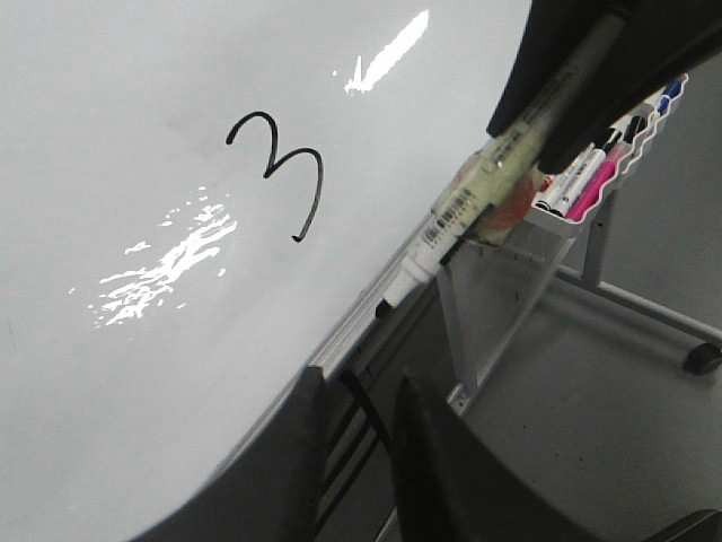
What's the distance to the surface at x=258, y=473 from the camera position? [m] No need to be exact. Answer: 0.07
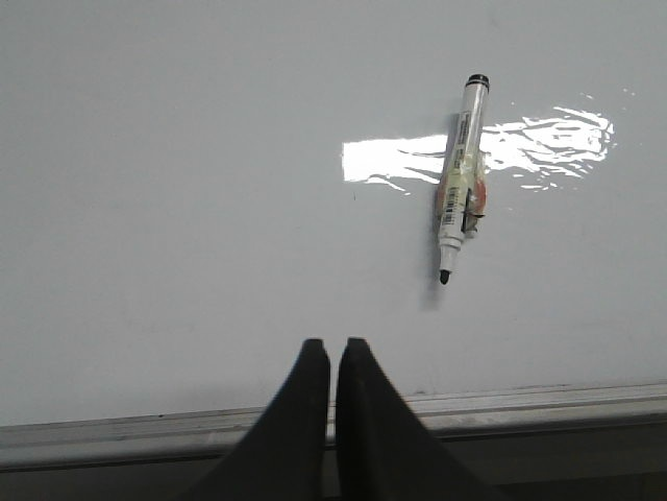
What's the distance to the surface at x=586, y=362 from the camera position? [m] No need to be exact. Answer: 0.29
